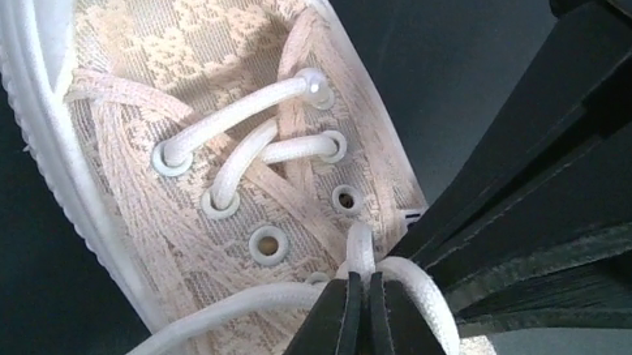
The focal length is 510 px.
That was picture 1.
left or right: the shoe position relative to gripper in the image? left
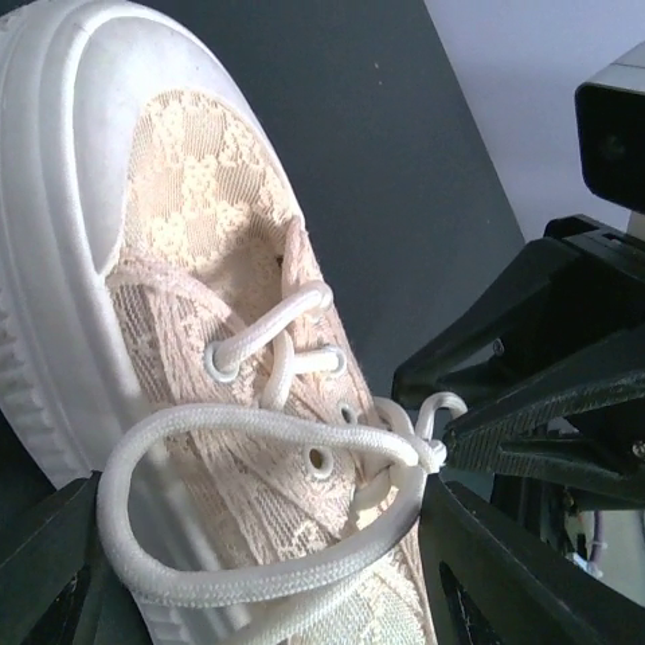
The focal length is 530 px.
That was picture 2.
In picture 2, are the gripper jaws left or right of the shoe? right
